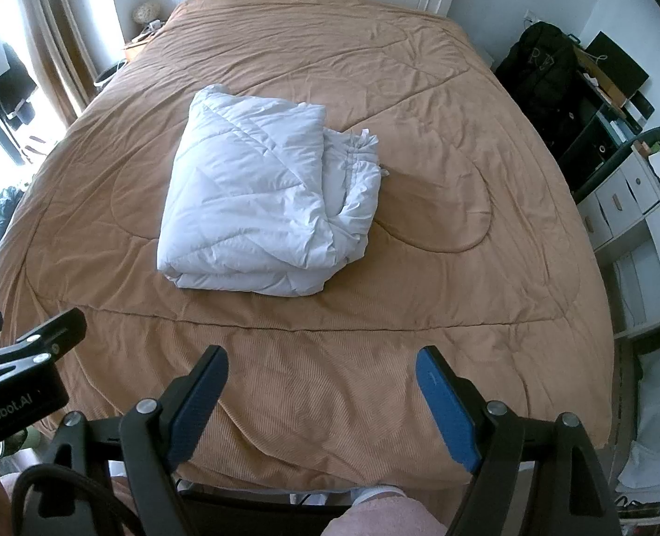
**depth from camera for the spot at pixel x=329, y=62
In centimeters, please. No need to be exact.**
61 centimeters

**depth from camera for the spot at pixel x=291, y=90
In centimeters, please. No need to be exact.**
53 centimeters

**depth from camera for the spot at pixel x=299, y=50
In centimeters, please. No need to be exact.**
63 centimeters

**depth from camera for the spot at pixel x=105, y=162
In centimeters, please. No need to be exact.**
40 centimeters

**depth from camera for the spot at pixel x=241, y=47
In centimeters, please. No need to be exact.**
63 centimeters

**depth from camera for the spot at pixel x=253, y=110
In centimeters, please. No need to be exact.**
29 centimeters

